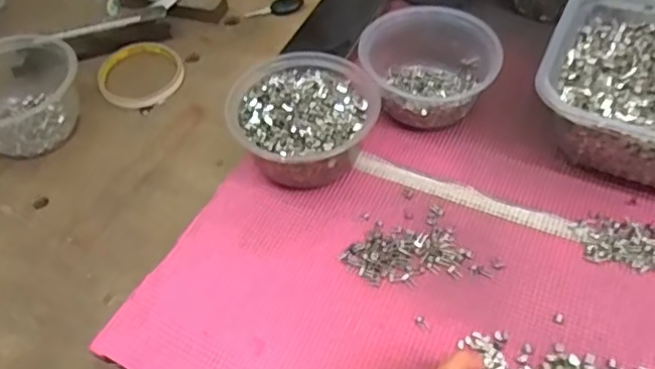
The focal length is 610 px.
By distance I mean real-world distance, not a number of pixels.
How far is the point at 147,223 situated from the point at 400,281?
0.209 meters

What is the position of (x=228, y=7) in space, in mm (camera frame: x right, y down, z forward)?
(-106, -189, 653)

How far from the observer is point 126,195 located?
0.504 meters

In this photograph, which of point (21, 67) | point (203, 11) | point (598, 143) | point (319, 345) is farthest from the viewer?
point (203, 11)

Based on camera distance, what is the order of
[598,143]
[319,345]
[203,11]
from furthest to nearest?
[203,11] → [598,143] → [319,345]

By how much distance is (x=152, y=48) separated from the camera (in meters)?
0.617

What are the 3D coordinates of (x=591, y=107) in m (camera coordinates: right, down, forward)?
(0.192, -0.056, 0.446)

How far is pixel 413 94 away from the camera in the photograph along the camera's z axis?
0.496m

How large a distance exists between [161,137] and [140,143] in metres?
0.019

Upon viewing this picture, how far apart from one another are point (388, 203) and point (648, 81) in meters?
0.237

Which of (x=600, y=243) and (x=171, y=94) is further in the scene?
(x=171, y=94)

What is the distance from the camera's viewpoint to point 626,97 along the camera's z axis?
0.468 metres

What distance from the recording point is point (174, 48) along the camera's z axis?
24.35 inches

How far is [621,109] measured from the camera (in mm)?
445

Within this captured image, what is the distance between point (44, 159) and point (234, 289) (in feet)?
0.750

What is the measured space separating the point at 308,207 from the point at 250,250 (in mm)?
58

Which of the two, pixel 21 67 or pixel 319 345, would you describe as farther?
pixel 21 67

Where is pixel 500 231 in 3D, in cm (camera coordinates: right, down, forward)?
(12.8, 3.5, 45.3)

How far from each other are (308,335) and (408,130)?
200 mm

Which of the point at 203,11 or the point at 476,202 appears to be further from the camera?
the point at 203,11

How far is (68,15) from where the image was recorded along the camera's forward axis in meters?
0.751

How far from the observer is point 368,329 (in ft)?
1.344

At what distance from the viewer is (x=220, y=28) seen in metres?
0.642
